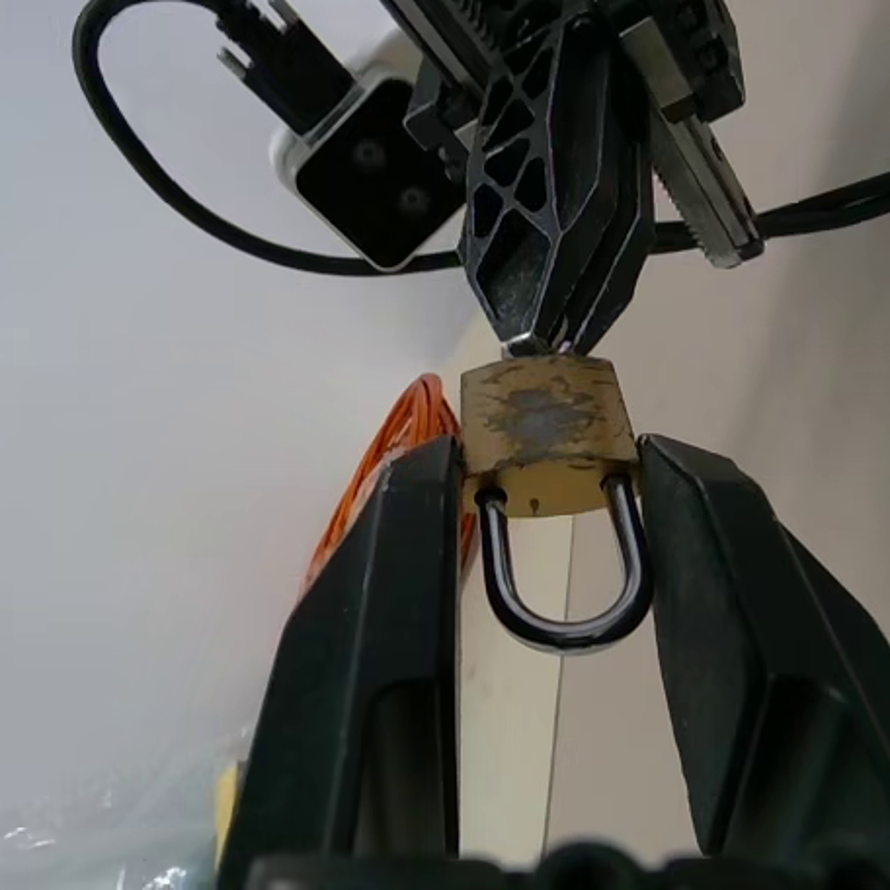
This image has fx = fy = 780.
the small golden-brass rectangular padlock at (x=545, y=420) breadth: 0.9 inches.
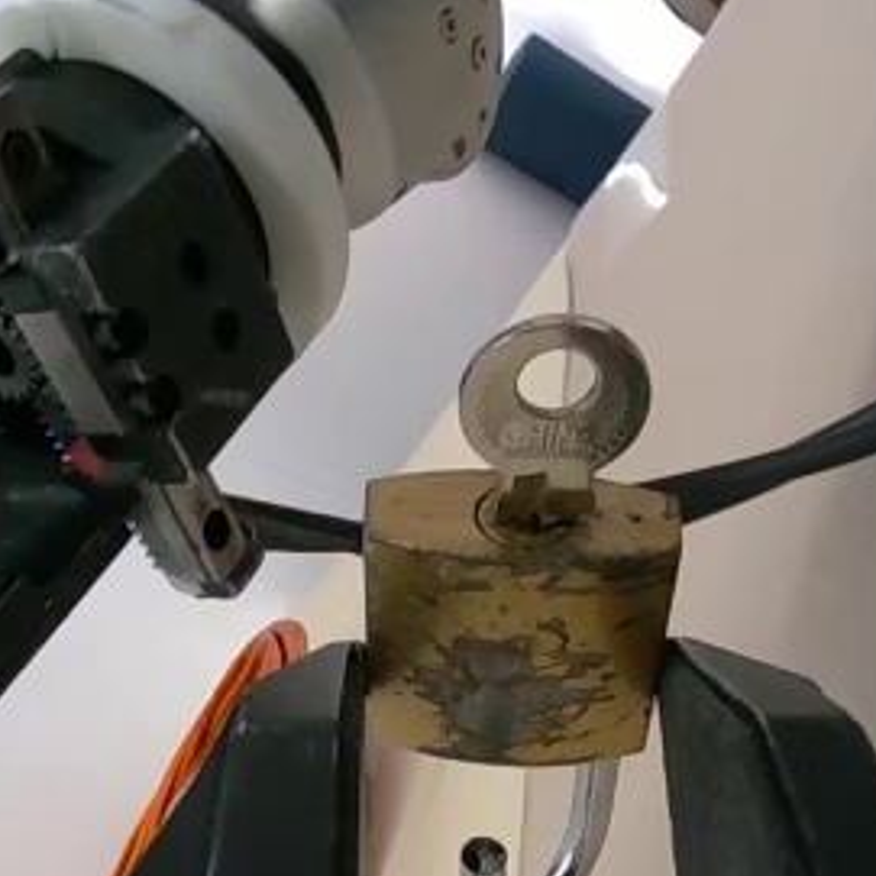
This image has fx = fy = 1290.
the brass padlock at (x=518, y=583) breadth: 1.0 inches.
